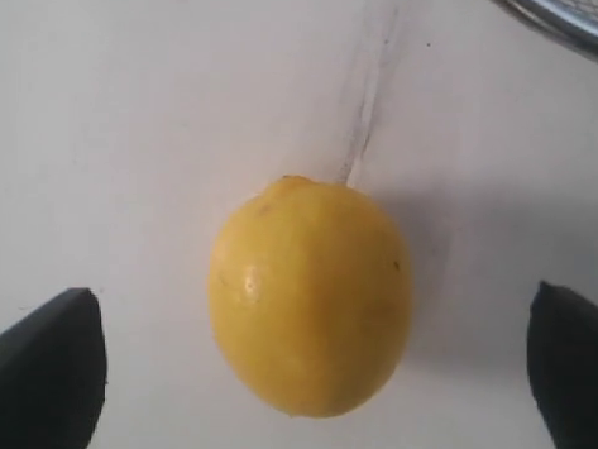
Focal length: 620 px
How far off is the lemon near (312,295) from whoever took this picture? In centimetres, please. Digits only.
Answer:
15.1
Do you think pixel (574,448) or pixel (331,440) is closer to the camera?
Answer:
pixel (574,448)
How far is pixel (317,146) from me, looking through this camera? In centimetres, please. Digits only.
Answer:
19.9
How far would I have to move to get from the lemon near (312,295) to pixel (493,29) in a straight line? In centimetres, please. Digits only.
Answer:
10.6
What's the spatial distance between pixel (317,146) and pixel (331,440)? In centimetres, please. Digits only.
Answer:
9.8
